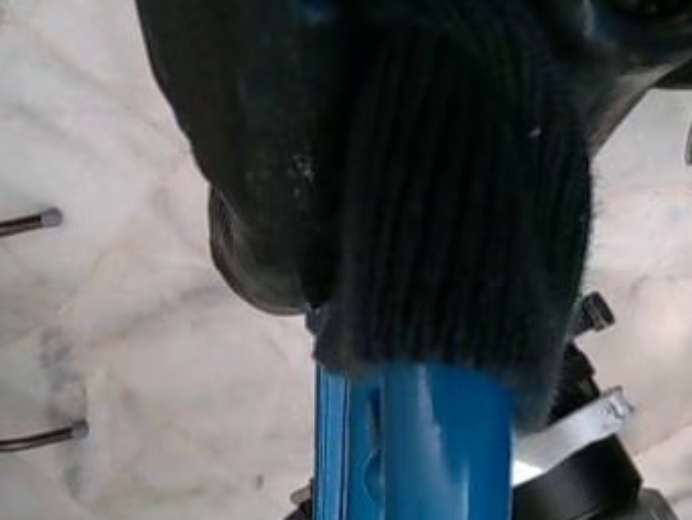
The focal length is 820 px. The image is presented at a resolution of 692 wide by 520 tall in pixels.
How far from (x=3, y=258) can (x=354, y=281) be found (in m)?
1.060

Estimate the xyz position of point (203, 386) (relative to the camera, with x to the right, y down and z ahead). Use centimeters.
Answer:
(-18.5, 16.5, 105.7)

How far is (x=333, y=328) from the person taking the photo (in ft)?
0.208

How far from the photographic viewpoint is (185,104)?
0.219 feet

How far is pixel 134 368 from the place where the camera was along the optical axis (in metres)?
1.060

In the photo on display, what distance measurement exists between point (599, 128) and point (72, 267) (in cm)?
101.9

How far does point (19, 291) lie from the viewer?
3.429ft

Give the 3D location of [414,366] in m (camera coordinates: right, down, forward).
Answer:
(0.005, 0.008, 0.059)

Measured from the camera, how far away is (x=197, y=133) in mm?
68

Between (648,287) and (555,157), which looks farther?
(648,287)

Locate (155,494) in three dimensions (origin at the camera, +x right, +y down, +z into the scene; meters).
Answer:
(-0.263, 0.323, 1.114)

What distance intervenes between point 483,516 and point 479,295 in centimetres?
1.7

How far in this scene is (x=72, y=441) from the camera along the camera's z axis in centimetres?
110.6

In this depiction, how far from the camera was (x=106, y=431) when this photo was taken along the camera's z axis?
1091mm

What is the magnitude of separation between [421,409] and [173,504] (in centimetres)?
112.9

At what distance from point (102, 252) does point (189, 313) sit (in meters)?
0.132

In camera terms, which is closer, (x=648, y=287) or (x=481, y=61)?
(x=481, y=61)

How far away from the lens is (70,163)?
968 millimetres

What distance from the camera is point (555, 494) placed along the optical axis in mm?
276

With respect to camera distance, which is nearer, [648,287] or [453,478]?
[453,478]

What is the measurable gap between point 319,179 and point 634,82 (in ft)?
0.090
